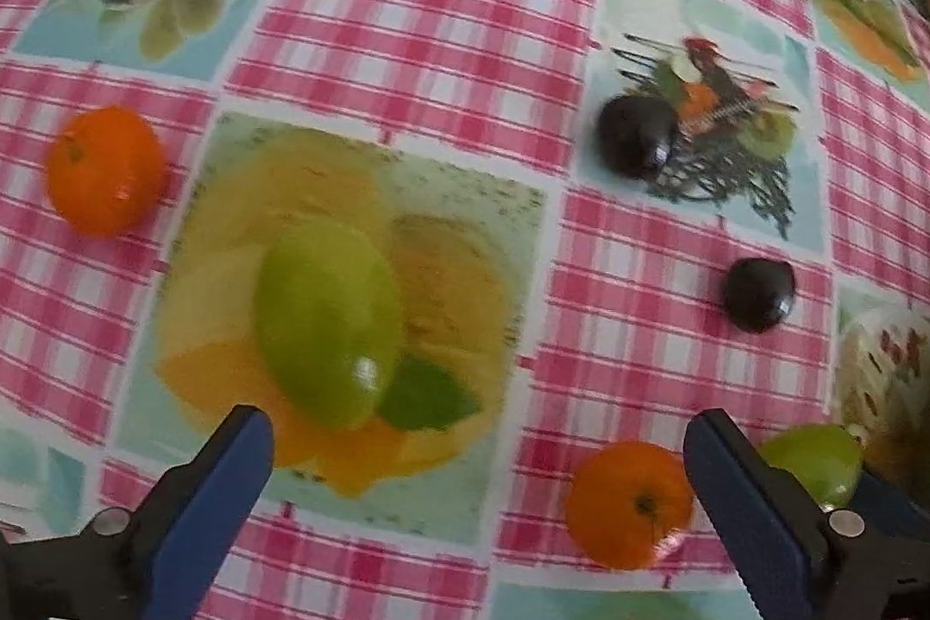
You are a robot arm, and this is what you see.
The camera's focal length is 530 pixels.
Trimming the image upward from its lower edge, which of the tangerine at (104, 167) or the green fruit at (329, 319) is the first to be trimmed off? The green fruit.
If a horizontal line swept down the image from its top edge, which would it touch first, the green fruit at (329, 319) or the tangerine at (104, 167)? The tangerine.
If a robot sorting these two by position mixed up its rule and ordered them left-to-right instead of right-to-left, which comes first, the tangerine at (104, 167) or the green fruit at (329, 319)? The tangerine.
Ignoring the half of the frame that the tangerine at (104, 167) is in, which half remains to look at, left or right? Right.
